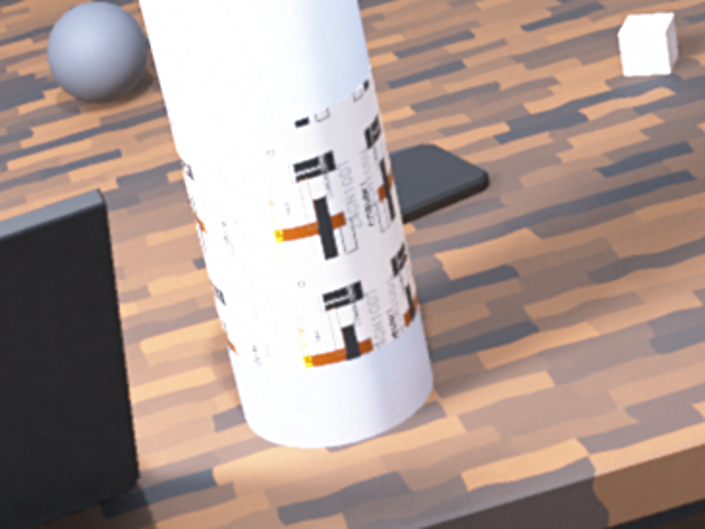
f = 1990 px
**Which one's nearer, the ball at (97, 53) or point (14, 419)?
A) the ball at (97, 53) B) point (14, 419)**
B

**which is nearer, point (201, 311) or point (58, 37)
A) point (201, 311) B) point (58, 37)**
A

**How much distance lies between the block at (649, 45) and the ball at (97, 53), point to point?
A) 499 mm B) 351 mm C) 247 mm**
B

**What is the distance between the camera and the block at (649, 45)?
A) 262 mm B) 432 mm C) 712 mm D) 1172 mm**
D

**Estimate the distance from the camera to point (190, 298).
A) 479 mm B) 4873 mm C) 1037 mm D) 2248 mm**
C

